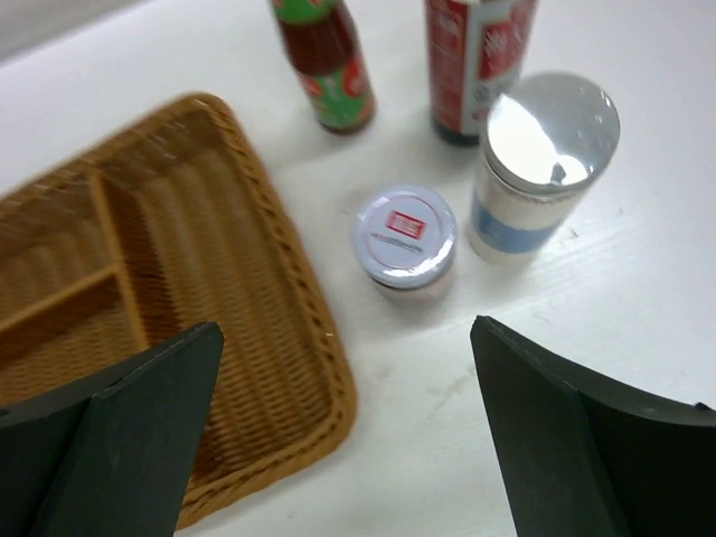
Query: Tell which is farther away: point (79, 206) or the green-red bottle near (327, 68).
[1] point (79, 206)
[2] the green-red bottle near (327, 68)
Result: [1]
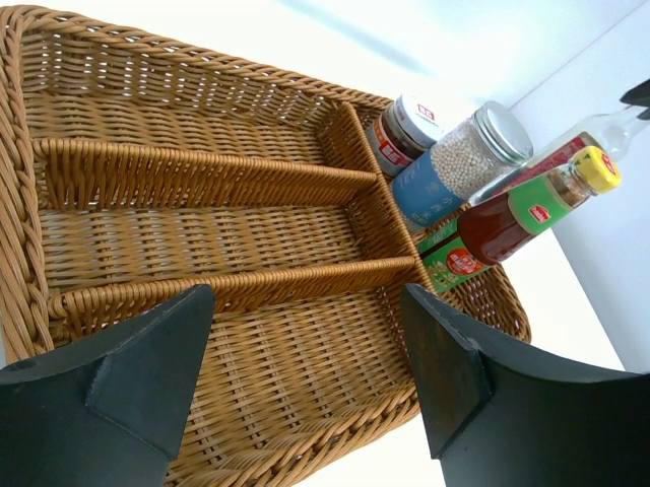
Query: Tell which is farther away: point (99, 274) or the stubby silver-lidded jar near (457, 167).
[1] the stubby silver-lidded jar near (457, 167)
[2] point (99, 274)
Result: [1]
